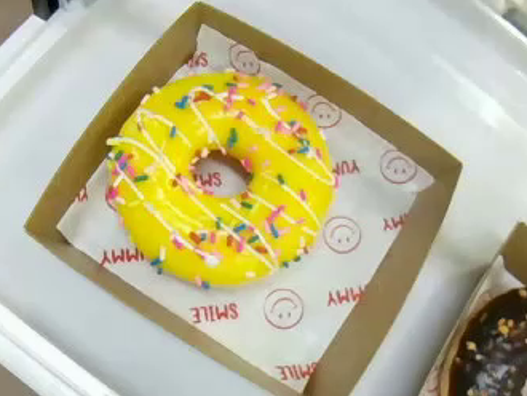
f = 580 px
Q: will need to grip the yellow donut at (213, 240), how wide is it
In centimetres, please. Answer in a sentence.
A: A grasp on the yellow donut at (213, 240) requires a jaw opening of about 8.7 cm.
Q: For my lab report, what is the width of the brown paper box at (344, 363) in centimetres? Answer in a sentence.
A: Width-wise, the brown paper box at (344, 363) comes in at 14.6 cm.
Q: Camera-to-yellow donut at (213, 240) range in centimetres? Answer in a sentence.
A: The range from the camera to the yellow donut at (213, 240) is 21.8 cm.
